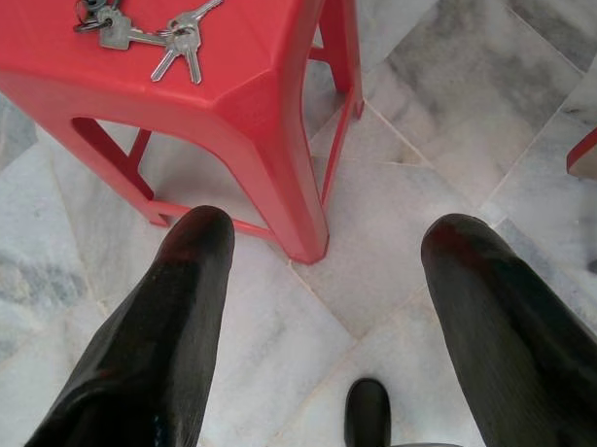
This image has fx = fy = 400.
The spot at pixel (148, 54) is at a depth of 27.6 centimeters.
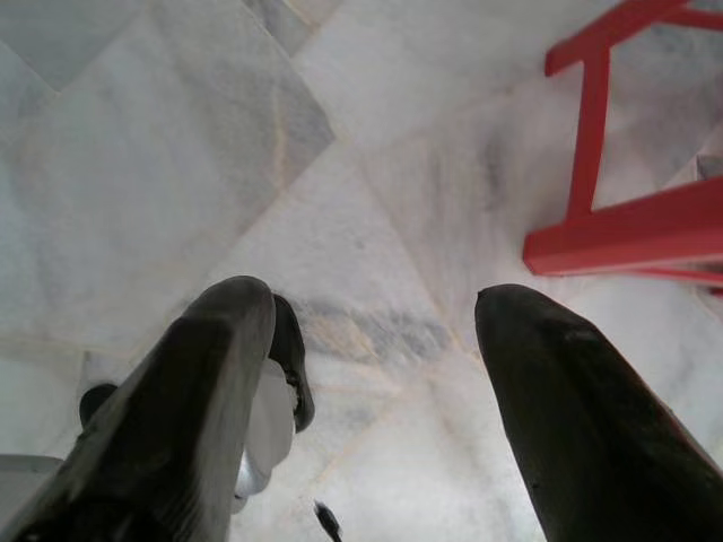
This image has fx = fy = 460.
The spot at pixel (633, 151) is at a depth of 65.4 centimeters.
